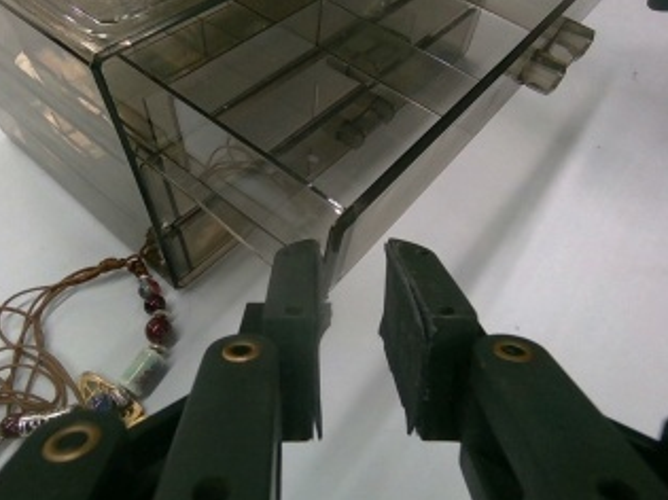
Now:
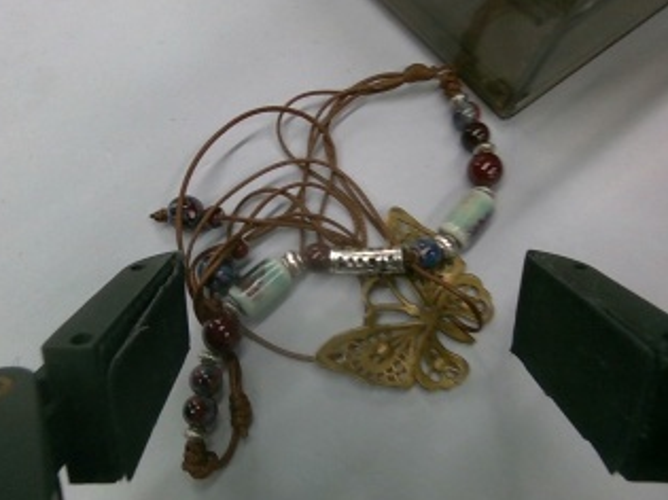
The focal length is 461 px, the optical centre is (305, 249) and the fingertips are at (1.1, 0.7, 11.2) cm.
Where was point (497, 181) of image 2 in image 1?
[169, 337]
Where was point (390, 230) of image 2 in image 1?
[80, 391]
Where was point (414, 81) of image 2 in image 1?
[109, 270]
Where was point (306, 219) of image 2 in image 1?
[9, 395]
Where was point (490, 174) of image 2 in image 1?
[158, 333]
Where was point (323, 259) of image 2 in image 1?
[13, 427]
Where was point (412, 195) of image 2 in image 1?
[107, 359]
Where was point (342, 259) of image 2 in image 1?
[28, 424]
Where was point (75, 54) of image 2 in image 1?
out of view
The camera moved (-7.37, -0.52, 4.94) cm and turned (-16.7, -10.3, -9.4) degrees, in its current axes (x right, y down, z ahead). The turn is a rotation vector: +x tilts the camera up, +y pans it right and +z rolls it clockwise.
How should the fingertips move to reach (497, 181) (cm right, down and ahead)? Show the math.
In image 1: (169, 337)
Lens distortion: small
Corrected for the turn = (169, 337) rotated by (16.7, 10.3, 9.4) degrees = (255, 185)
Parallax in x = 255 - 497 = -242 px
Pixels from centre = 255 - 305 = -50 px
Depth = (focal length * move right - pixels from centre * move ahead) / parallax = (461 * (-7.37) - (-50) * 4.94) / (-242) = (-3397.57 - (-247)) / (-242) = -3150.57 / (-242) = 13.0 cm
Right of the camera = (x - centre x) * depth / focal length = (497 - 305) * 13.0 / 461 = 5.4 cm
Down from the camera = (y - centre y) * depth / focal length = (181 - 249) * 13.0 / 461 = -1.9 cm
From the fingertips = (right, down, depth) - fingertips = (5.4, -1.9, 13.0) - (1.1, 0.7, 11.2) = (4.3, -2.6, 1.8) cm
Would the fingertips close on that exact spot? no
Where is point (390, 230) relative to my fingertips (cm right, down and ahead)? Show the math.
In image 1: (80, 391)
Lens distortion: small
Corrected for the turn = (80, 391) rotated by (16.7, 10.3, 9.4) degrees = (174, 220)
Parallax in x = 174 - 390 = -216 px
Pixels from centre = 174 - 305 = -131 px
Depth = (focal length * move right - pixels from centre * move ahead) / parallax = (461 * (-7.37) - (-131) * 4.94) / (-216) = (-3397.57 - (-647.14)) / (-216) = -2750.43 / (-216) = 12.7 cm
Right of the camera = (x - centre x) * depth / focal length = (390 - 305) * 12.7 / 461 = 2.3 cm
Down from the camera = (y - centre y) * depth / focal length = (230 - 249) * 12.7 / 461 = -0.5 cm
From the fingertips = (right, down, depth) - fingertips = (2.3, -0.5, 12.7) - (1.1, 0.7, 11.2) = (1.2, -1.2, 1.5) cm
Would the fingertips close on that exact spot? no
